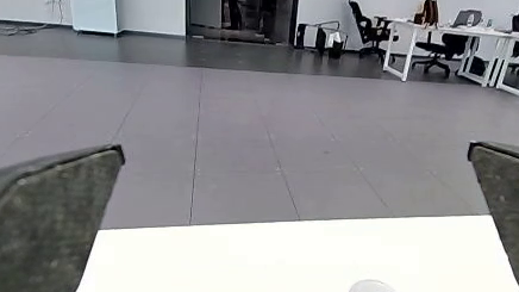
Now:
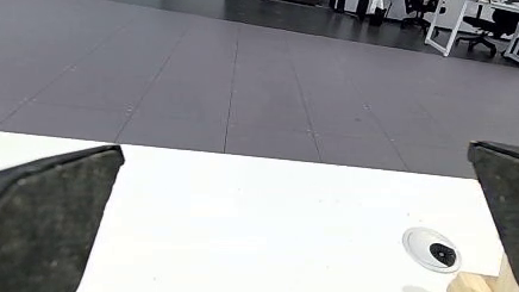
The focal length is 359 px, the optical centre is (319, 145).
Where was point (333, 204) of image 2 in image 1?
[283, 267]
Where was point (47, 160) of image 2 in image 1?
on the gripper
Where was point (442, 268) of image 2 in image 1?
out of view
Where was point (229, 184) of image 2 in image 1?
[176, 261]
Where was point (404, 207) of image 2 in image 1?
[352, 260]
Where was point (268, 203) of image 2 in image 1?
[216, 276]
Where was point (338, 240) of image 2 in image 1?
out of view
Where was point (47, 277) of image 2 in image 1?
on the gripper
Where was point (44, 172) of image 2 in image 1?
on the gripper
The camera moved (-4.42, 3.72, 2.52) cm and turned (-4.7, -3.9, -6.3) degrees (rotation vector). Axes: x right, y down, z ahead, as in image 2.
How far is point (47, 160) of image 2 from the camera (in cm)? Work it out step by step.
Same point in image 1: it moves with the camera, so can't triangulate
Depth ≈ 7.2 cm
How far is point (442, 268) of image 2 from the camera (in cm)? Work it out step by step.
Same point in image 1: out of view, so can't triangulate
Depth ≈ 35.6 cm
